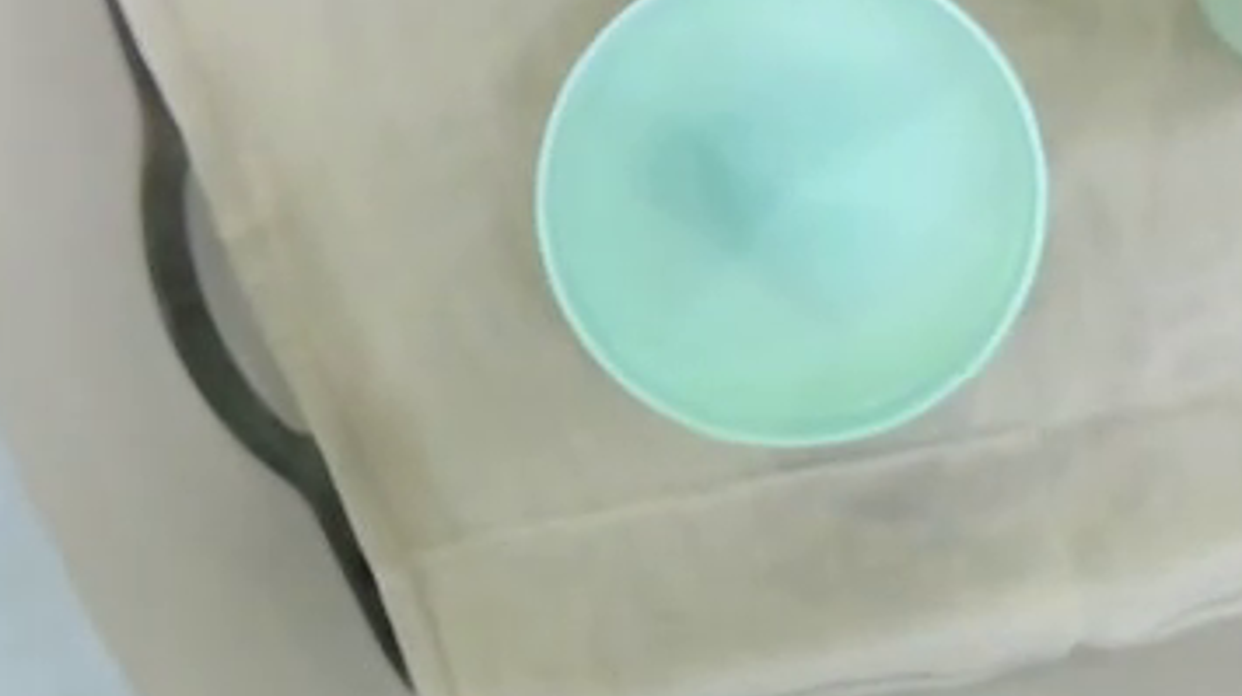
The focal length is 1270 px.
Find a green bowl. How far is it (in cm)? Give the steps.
Position in the image: (788, 201)
Edges: (537, 197), (1047, 197)
Size in pixels = 1047 - 537 = 510 px
Real size ~ 12.4 cm
Depth = focal length * real size / size in pixels = 1270 * 12.4 / 510 = 30.9 cm
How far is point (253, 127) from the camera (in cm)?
31.4
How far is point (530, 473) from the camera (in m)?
0.354
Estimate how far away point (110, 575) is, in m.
0.359
